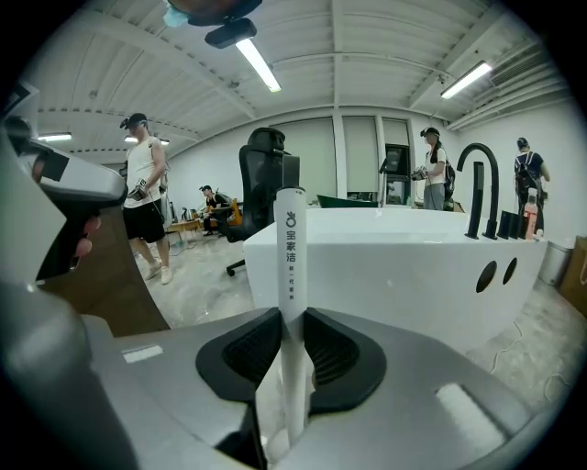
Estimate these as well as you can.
1. what depth is the white bathtub near 394,267 at
[feet] Format: JSON
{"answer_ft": 0.7}
2. Is the spot at 286,119 in excess of 20 ft from the lens? Format: JSON
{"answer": false}
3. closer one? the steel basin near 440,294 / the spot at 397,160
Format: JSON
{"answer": null}
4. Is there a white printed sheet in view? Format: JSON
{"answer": false}
5. How far off is the spot at 404,173 from whoever took this picture, in feet? Format: JSON
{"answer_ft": 8.3}
